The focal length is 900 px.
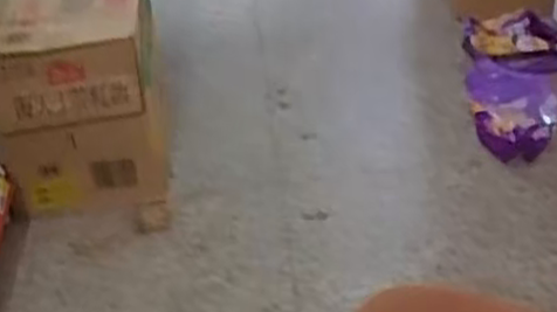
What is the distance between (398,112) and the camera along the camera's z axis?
1400 mm

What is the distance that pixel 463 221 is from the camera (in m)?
1.215

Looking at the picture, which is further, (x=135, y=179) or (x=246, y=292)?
(x=135, y=179)

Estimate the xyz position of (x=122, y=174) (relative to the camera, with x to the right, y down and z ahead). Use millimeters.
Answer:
(-218, 26, 1256)

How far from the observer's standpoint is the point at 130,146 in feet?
4.068

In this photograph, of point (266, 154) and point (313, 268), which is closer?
point (313, 268)

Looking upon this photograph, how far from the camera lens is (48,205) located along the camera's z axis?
1251 millimetres

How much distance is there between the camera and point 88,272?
1196 millimetres

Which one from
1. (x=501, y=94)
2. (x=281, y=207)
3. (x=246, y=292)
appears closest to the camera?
(x=246, y=292)

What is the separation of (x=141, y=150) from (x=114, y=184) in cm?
6.0

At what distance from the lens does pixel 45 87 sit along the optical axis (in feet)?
3.841

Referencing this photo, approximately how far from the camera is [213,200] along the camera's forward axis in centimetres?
127.6

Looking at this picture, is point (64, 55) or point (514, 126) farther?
point (514, 126)

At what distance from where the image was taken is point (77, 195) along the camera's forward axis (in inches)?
49.29

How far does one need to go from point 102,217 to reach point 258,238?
0.224 metres

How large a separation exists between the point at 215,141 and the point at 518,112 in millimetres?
466

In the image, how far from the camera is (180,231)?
48.55 inches

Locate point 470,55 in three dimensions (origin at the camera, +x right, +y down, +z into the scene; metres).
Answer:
(0.313, -0.164, 1.457)

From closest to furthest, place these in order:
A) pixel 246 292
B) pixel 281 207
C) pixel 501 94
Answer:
1. pixel 246 292
2. pixel 281 207
3. pixel 501 94

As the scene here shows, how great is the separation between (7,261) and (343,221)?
459mm

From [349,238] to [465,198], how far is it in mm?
178

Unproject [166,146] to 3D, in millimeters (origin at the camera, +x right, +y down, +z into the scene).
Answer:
(-161, -14, 1299)

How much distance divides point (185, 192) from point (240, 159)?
0.369 ft
